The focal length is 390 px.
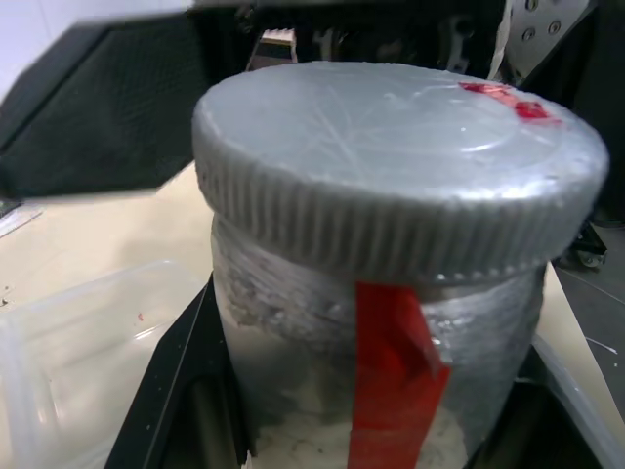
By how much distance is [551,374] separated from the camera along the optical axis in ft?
0.201

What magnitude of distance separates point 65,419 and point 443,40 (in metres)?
0.244

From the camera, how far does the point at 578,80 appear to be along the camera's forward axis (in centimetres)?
7.4

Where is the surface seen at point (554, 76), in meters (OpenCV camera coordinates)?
(0.050, -0.033, 0.079)

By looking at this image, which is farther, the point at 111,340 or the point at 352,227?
the point at 111,340

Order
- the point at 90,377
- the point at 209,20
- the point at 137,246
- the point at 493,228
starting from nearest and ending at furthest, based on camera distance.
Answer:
the point at 493,228 → the point at 209,20 → the point at 90,377 → the point at 137,246

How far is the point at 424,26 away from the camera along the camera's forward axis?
0.298ft

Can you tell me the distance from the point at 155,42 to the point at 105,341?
9.14 inches

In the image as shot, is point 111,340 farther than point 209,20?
Yes

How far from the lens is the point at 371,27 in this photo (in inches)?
3.71

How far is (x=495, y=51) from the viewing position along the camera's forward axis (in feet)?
0.301

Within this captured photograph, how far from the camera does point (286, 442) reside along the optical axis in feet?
0.202

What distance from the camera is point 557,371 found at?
62 mm

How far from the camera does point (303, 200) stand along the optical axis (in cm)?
4.8

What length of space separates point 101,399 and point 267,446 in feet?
0.635

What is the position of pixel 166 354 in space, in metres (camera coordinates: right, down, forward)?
(-0.024, 0.019, 0.062)

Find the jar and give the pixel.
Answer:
(390, 332)

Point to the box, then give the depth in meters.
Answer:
[68, 342], 0.242 meters
